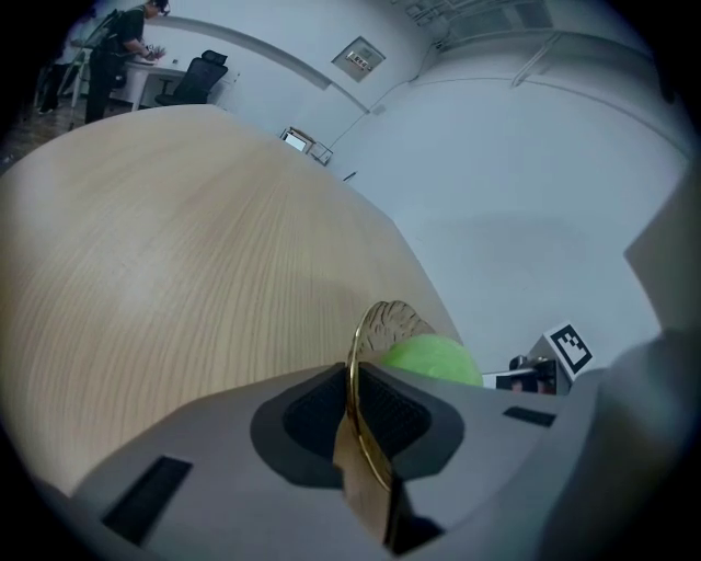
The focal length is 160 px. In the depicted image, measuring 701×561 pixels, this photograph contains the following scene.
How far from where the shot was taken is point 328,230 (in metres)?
0.295

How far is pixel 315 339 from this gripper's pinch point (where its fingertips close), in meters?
0.055

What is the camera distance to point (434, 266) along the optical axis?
2.117 feet

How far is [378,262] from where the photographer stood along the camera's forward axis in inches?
14.31

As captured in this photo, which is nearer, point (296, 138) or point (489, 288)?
point (489, 288)

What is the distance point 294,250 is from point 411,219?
771 mm

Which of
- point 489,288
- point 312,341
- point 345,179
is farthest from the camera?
point 345,179

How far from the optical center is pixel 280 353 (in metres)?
0.117

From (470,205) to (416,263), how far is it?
1.149 feet

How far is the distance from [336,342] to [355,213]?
1.391ft

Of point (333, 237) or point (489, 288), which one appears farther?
point (489, 288)

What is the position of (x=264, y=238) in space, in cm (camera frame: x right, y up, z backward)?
(-10.2, 5.0, -17.8)

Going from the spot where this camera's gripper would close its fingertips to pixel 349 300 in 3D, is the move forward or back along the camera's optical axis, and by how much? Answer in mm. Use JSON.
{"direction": "forward", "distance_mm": 105}

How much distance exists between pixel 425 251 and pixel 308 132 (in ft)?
7.993

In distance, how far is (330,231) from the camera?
0.297 meters

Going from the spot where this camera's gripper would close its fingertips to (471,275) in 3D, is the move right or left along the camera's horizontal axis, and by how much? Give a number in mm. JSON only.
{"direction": "right", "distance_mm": 423}

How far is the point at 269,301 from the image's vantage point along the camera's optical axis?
13.8 centimetres

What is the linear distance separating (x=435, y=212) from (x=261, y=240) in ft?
2.572

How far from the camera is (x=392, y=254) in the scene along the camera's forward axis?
0.476 m

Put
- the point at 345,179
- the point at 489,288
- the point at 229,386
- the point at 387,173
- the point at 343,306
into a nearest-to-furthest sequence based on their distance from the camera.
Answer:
the point at 229,386
the point at 343,306
the point at 489,288
the point at 387,173
the point at 345,179

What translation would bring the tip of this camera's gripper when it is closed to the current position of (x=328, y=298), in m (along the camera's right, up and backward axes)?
(-0.035, 0.033, -0.080)

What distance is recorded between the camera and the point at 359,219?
46.8 cm

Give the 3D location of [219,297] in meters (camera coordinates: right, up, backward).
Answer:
(-0.102, -0.013, -0.108)

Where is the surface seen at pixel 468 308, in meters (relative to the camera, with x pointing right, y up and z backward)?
(0.402, -0.096, -0.499)

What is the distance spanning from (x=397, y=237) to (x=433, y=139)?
0.819 metres

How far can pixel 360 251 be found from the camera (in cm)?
33.7
